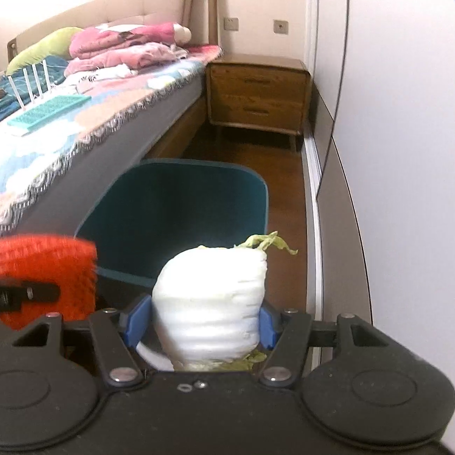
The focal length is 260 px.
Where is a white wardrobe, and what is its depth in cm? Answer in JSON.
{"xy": [417, 175], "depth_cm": 20.8}
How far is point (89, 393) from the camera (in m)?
0.05
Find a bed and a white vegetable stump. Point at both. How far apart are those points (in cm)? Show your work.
Bed: pixel (32, 154), depth ≈ 41.4 cm
White vegetable stump: pixel (210, 301), depth ≈ 11.0 cm
Offset across the image ≈ 37.8 cm
Depth offset = 41.4 − 11.0 = 30.4 cm
Straight-line distance = √(offset across the image² + depth offset²) = √(37.8² + 30.4²) = 48.5 cm
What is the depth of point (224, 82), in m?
1.07
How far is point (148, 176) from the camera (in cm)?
40.3
